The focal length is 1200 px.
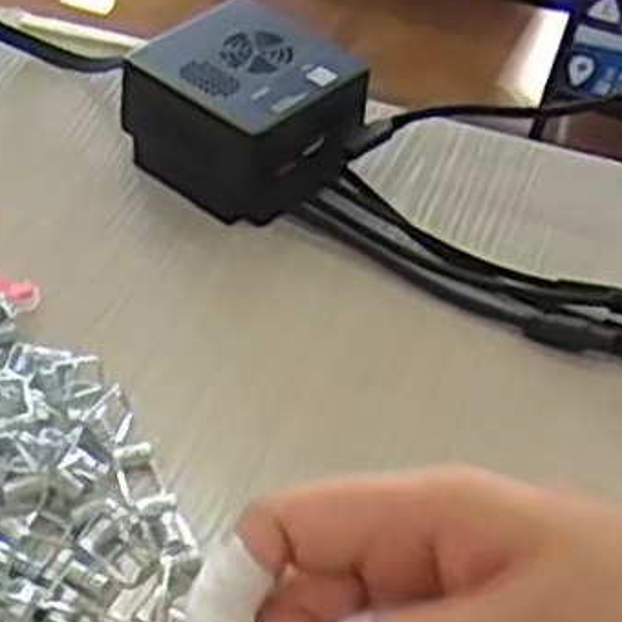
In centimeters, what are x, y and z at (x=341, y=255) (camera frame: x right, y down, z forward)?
(1.2, -2.2, 49.5)

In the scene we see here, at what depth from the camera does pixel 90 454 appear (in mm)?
397

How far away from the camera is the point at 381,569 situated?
277 millimetres

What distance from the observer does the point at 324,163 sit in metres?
0.51

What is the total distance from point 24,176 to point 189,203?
0.271 ft

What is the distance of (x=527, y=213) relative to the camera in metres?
0.53

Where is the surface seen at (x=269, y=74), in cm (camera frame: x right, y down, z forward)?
(-1.8, -9.5, 49.9)

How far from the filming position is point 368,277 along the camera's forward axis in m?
0.49

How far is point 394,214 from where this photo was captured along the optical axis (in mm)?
501

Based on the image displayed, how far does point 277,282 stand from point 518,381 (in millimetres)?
105

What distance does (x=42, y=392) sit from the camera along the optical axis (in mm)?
412

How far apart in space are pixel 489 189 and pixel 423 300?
0.08m

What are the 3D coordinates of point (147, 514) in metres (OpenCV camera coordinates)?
(-0.053, 0.066, 0.383)

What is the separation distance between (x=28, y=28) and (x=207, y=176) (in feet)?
0.51

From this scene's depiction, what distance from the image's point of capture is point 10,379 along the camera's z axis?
408mm

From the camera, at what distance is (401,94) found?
2060mm

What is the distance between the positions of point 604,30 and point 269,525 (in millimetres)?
1512

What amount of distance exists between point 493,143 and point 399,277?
0.10m
